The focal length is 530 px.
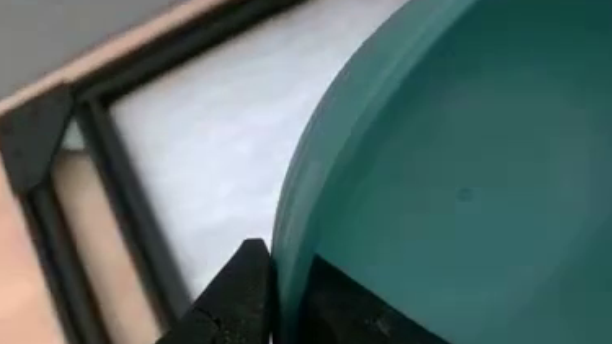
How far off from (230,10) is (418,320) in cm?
29.0

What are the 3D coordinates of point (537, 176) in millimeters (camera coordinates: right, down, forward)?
(58, 1, 144)

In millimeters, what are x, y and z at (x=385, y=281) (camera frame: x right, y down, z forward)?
(19, 26, 132)

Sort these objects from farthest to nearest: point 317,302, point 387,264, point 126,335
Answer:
point 126,335 → point 387,264 → point 317,302

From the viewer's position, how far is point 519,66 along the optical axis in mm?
128

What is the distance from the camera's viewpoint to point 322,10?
14.68 inches

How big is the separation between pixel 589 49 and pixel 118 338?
0.944 ft

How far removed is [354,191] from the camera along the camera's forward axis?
11.9 cm

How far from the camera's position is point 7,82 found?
1.197 m

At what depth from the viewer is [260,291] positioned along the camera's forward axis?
8.0 centimetres

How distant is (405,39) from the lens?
0.280 ft

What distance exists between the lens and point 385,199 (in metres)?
0.126

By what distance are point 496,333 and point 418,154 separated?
5.8 centimetres

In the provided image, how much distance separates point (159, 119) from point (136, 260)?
0.099 meters

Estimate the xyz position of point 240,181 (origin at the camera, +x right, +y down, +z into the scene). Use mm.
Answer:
(-43, 6, 341)

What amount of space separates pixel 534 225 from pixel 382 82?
8.7 cm

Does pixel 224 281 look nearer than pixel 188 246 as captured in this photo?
Yes

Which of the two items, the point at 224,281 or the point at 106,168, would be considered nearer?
the point at 224,281

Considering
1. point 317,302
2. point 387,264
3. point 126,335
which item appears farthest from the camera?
point 126,335

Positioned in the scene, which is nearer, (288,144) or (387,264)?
(387,264)

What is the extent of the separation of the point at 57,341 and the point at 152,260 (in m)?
0.078

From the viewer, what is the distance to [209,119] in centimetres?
35.5

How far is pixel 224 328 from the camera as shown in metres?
0.067
